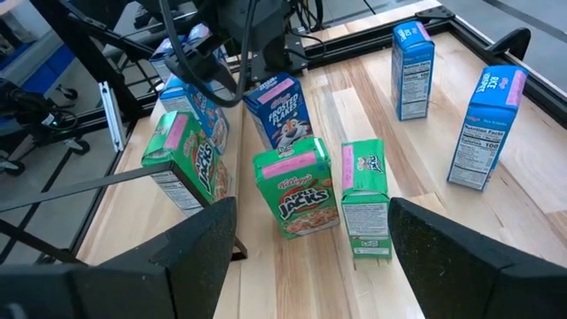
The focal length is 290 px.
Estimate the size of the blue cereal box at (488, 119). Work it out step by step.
Actual span ≈ 13.9 cm
Edges: (468, 186), (506, 65)
Apparent span = sqrt((506 - 468)^2 + (186 - 65)^2) = 127 px
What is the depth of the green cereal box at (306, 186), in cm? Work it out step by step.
Actual span ≈ 7.2 cm
Edges: (266, 200), (331, 178)
Apparent span = sqrt((331 - 266)^2 + (200 - 178)^2) = 69 px
Distance from the camera = focal length * actual span / apparent span = 290 * 7.2 / 69 = 30.3 cm
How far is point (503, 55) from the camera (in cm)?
47.3
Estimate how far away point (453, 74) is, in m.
0.50
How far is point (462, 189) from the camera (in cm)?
35.1
